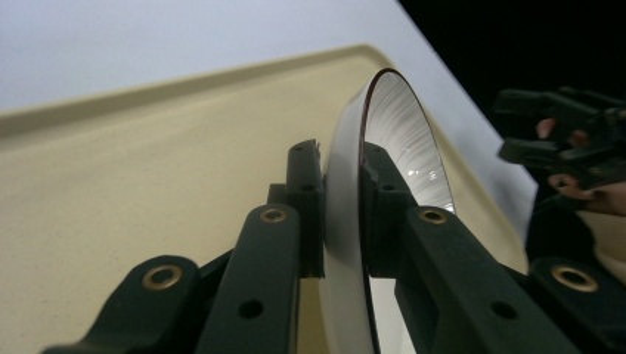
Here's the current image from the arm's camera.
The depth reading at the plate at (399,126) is two hundred millimetres.
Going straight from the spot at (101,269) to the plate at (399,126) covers one hundred seventy millimetres.
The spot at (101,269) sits one hundred twenty-one millimetres from the camera.
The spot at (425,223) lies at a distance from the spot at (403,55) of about three hundred seventy-six millimetres.
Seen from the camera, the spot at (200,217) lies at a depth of one hundred fifty-two millimetres.
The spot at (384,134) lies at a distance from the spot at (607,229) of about two hundred ninety-six millimetres.
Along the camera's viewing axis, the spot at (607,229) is three hundred twenty-three millimetres out.
